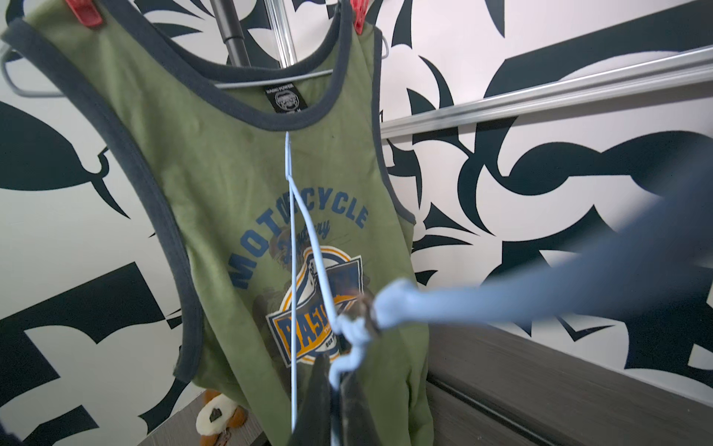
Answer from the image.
Q1. What's the depth of the spot at 466,362 in this frame? Round it. Tell me briefly.
A1. The spot at 466,362 is at a depth of 46 cm.

Q2. distance from camera to the spot at 534,180? Round it. Tell me briefly.
A2. In this image, the depth of the spot at 534,180 is roughly 40 cm.

Q3. The spot at 591,328 vs the spot at 122,94: is the first one farther from the camera?
A3. Yes

